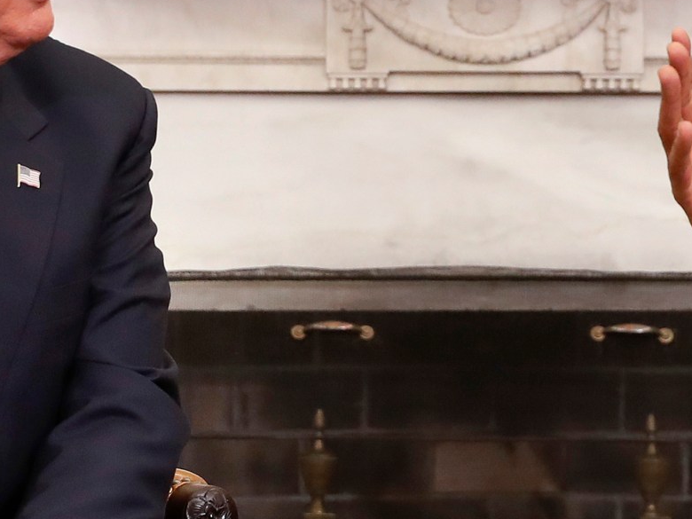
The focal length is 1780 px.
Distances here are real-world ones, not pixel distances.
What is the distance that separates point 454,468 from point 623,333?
15.9 inches

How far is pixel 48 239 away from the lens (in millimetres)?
1749

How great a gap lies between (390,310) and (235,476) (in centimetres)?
43

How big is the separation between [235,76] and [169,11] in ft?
0.55

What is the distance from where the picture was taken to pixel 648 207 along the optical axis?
3.30m

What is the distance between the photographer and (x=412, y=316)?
3.30 m

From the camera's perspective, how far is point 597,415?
10.7ft

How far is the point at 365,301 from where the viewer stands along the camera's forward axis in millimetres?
3298

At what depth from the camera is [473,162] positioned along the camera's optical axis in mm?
3316

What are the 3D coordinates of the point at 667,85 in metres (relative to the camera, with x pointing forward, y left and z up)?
(1.55, -0.28, 0.15)

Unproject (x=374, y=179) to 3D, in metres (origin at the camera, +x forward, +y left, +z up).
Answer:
(3.33, -0.06, 0.15)

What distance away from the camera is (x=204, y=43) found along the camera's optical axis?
10.9 ft

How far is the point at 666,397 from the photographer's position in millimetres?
3262

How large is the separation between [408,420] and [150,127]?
150cm

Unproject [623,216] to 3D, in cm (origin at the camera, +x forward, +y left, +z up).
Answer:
(329, -52, 8)

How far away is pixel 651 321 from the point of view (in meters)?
3.25

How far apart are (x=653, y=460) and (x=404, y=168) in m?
0.71

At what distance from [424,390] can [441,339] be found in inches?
4.0
